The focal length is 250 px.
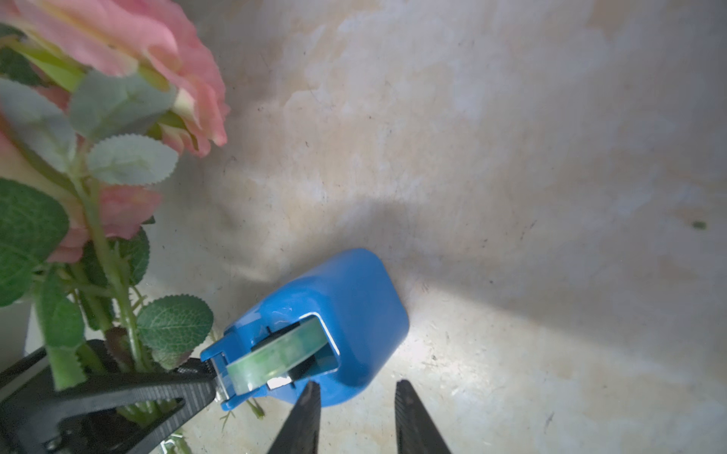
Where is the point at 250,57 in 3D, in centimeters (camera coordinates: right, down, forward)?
(-6.7, -10.2, 15.7)

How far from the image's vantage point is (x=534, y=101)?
10.2cm

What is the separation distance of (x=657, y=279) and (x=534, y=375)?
0.06 m

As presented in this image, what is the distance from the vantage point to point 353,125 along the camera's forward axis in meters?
0.14

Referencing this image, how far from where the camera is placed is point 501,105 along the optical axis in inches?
4.19

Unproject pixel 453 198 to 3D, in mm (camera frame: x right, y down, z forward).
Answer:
(45, -16, 120)

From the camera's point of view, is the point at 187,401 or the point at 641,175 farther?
the point at 187,401

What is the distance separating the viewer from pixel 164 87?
0.10m

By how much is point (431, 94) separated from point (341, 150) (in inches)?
2.04

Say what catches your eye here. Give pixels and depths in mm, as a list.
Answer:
- pale green-tinted tape roll (275,360): 103 mm

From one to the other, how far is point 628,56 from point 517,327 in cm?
10.4

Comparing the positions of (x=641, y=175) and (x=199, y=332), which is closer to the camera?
(x=641, y=175)

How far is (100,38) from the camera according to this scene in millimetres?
92

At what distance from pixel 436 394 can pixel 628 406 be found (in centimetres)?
7.9

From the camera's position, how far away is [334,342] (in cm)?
10.3

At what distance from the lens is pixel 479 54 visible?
107 millimetres

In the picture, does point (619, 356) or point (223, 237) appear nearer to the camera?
point (619, 356)

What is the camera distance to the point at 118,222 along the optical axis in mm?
128
